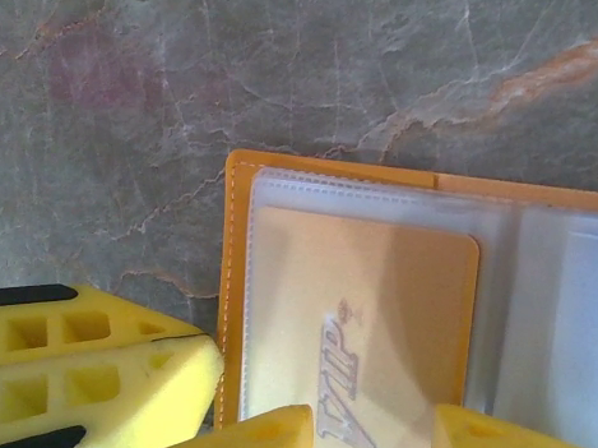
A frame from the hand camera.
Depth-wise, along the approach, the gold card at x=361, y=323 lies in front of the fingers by 1.8 cm.
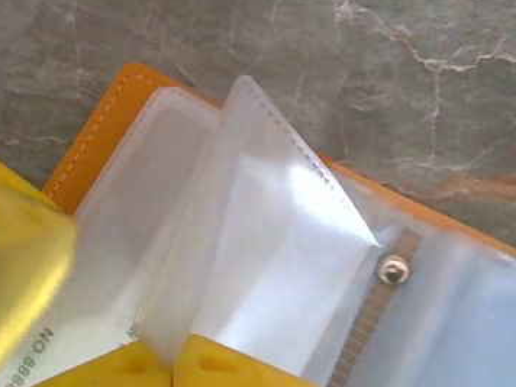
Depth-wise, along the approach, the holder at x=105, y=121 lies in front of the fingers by 6.8 cm.
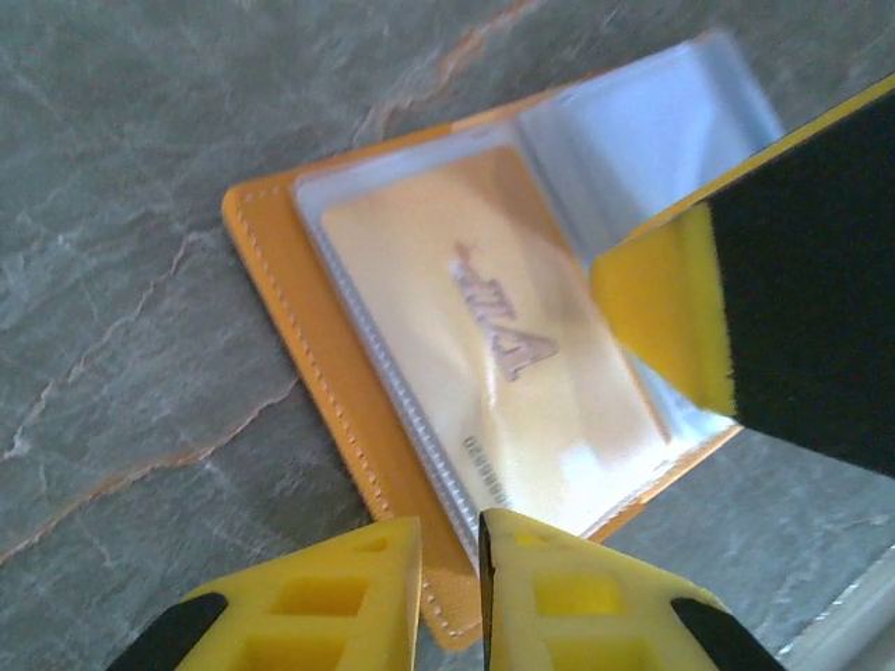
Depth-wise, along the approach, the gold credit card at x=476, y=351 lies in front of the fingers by 3.9 cm.
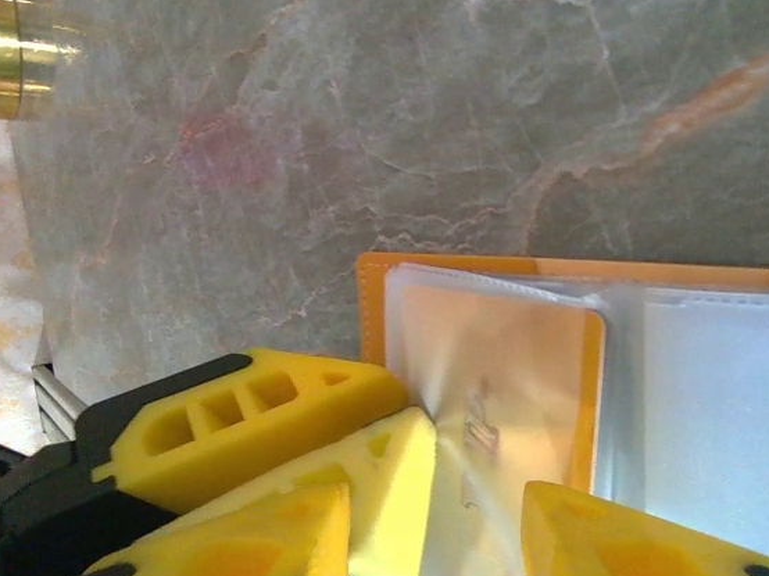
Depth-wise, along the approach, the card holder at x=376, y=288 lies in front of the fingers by 7.0 cm.
